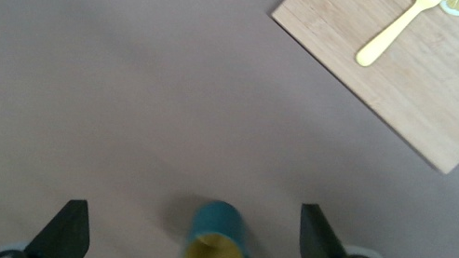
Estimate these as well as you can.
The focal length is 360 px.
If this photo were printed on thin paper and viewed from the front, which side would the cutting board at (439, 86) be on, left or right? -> Right.
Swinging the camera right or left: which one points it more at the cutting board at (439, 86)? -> Right.
